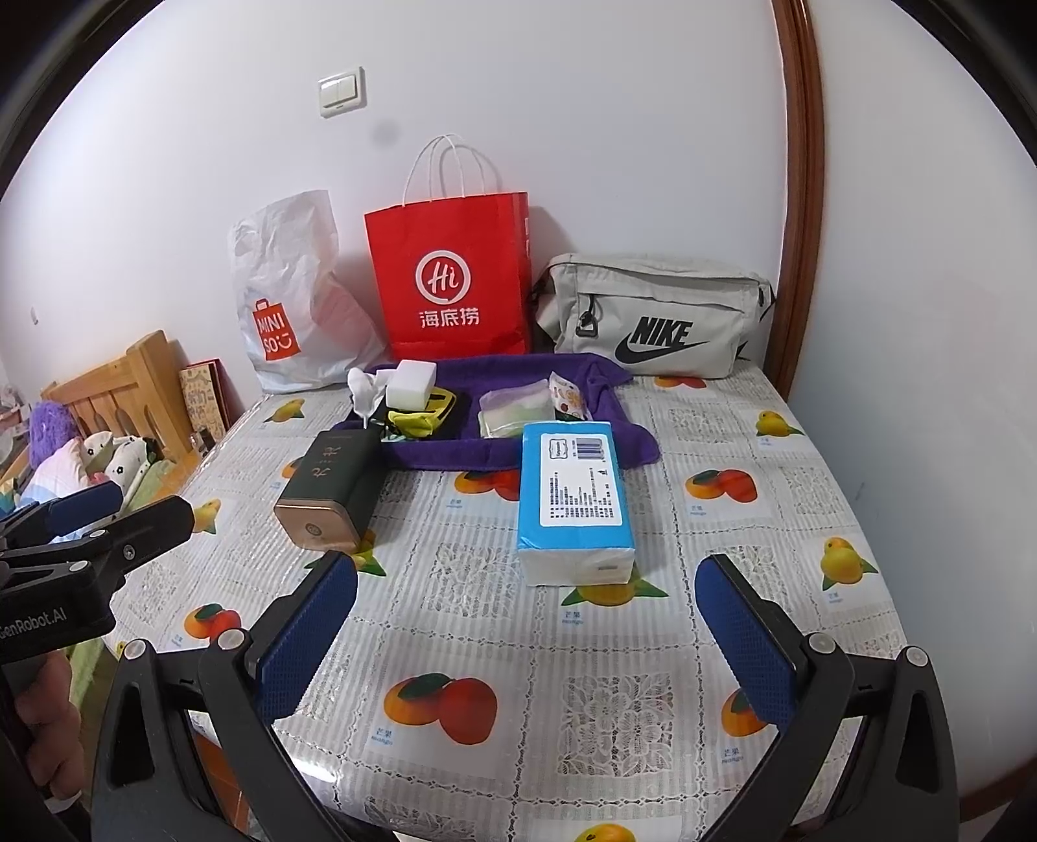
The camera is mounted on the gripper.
Q1. How much distance separates the camera from the purple towel at (473, 375)?
(A) 59.4cm
(B) 111.3cm
(C) 31.7cm
A1. (A)

Q2. how wide the blue carton at (574, 521) is?
(A) 13.3cm
(B) 8.7cm
A2. (B)

Q3. Quick one: depth of the blue carton at (574, 521)?
(A) 20.4cm
(B) 30.2cm
A3. (B)

